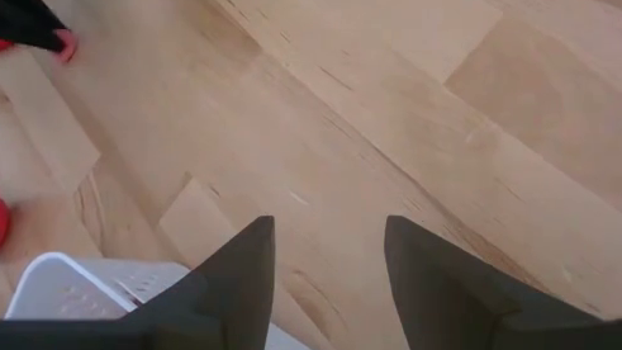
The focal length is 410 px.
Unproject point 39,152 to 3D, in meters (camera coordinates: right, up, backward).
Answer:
(-0.229, 0.019, -0.337)

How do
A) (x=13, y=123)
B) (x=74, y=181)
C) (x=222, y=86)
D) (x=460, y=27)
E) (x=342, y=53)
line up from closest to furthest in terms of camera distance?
1. (x=460, y=27)
2. (x=342, y=53)
3. (x=222, y=86)
4. (x=74, y=181)
5. (x=13, y=123)

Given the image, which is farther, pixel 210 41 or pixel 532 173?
pixel 210 41

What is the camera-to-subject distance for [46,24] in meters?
0.311

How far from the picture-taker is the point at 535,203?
191 mm

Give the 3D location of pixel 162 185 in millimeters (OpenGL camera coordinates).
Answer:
(-102, -7, -279)

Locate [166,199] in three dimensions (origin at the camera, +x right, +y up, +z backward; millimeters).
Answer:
(-98, -17, -276)

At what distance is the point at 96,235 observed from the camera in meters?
0.297

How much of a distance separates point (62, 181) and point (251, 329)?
31.0cm

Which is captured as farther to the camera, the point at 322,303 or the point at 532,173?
the point at 322,303

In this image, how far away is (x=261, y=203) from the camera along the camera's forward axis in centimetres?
24.6

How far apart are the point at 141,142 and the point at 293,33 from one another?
13.5 cm

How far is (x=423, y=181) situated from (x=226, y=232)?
12.2 cm

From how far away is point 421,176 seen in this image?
0.696 feet

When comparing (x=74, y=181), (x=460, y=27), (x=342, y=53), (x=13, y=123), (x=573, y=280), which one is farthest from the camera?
(x=13, y=123)

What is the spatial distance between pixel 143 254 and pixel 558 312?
0.265 metres

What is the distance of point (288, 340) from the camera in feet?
0.744

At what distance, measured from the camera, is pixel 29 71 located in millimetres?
358

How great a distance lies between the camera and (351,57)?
0.236 meters

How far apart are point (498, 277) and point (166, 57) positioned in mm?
279

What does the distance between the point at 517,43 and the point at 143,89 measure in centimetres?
24.5

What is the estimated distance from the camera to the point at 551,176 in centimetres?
19.0
